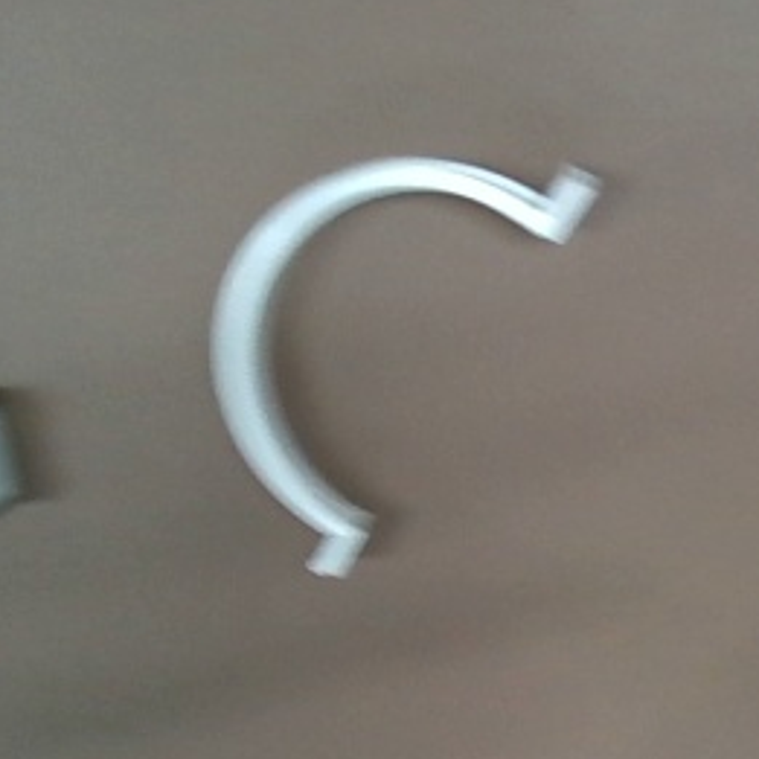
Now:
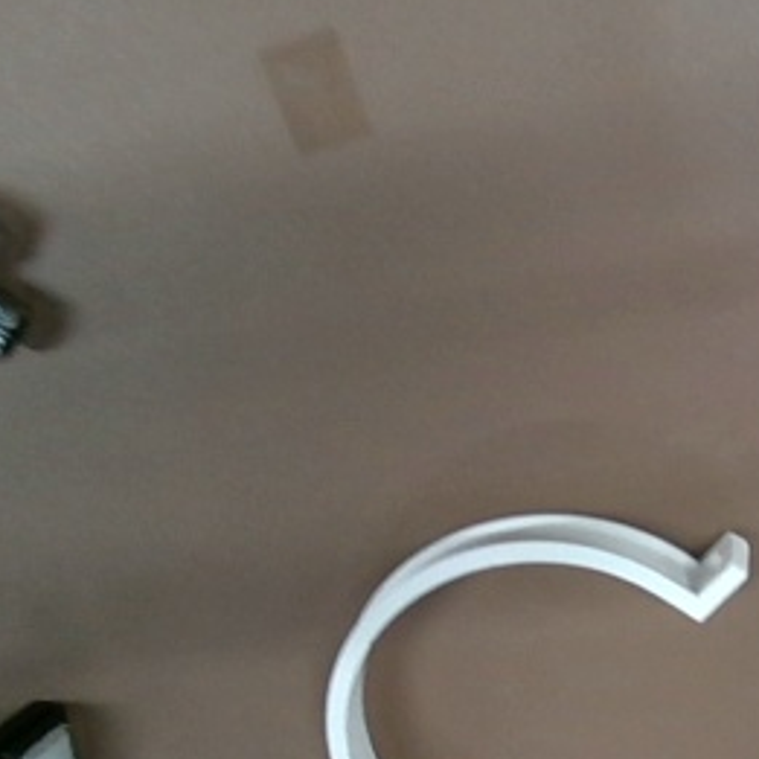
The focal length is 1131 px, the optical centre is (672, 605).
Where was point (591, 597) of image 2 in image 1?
[455, 242]
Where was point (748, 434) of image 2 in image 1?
[578, 67]
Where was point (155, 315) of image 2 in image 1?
out of view
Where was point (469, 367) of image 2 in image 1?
[323, 14]
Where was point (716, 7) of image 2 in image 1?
out of view
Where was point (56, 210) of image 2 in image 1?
out of view
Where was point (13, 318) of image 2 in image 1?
out of view
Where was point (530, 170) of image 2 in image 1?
out of view
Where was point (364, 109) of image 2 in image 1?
out of view
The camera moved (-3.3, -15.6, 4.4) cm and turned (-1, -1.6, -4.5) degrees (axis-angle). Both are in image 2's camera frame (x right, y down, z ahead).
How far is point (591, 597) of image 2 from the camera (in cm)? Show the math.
In image 1: (455, 242)
Lens distortion: small
Corrected for the turn = (455, 242) rotated by (1, 1.6, 4.5) degrees = (516, 207)
Disparity in y = 207 - 597 = -390 px
Pixels from centre = 207 - 605 = -398 px
Depth = (focal length · move down - pixels from centre · move ahead) / disparity = (1131 · (-15.6) - (-398) · 4.4) / (-390) = (-17643.6 - (-1751.2)) / (-390) = -15892.4 / (-390) = 40.7 cm
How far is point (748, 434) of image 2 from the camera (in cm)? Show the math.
In image 1: (578, 67)
Lens distortion: small
Corrected for the turn = (578, 67) rotated by (1, 1.6, 4.5) degrees = (653, 39)
Disparity in y = 39 - 434 = -395 px
Pixels from centre = 39 - 605 = -566 px
Depth = (focal length · move down - pixels from centre · move ahead) / disparity = (1131 · (-15.6) - (-566) · 4.4) / (-395) = (-17643.6 - (-2490.4)) / (-395) = -15153.2 / (-395) = 38.4 cm
